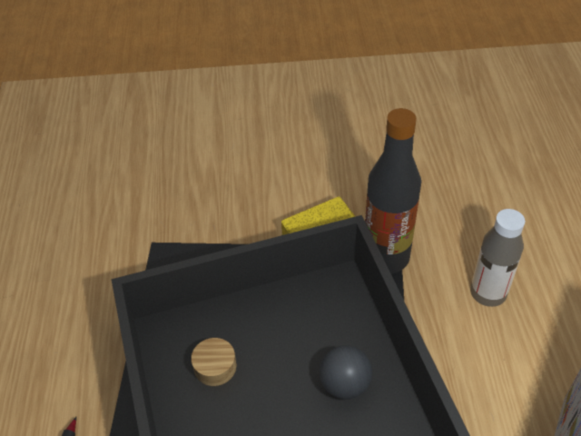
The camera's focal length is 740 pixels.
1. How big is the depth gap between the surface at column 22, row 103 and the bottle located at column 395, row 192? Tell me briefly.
34.3 centimeters farther.
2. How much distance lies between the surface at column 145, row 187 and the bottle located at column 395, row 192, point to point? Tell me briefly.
Just about 38.4 centimeters.
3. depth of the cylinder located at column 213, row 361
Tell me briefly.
Estimated at 81.2 centimeters.
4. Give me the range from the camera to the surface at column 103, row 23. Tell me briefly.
Roughly 279.8 centimeters.
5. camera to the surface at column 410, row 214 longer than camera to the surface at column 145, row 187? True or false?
false
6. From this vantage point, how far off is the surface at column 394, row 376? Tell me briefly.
I'd estimate 81.9 centimeters.
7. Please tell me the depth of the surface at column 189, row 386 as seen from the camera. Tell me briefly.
About 81.9 centimeters from the camera.
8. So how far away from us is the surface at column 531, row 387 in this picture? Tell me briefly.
80.8 centimeters, roughly.
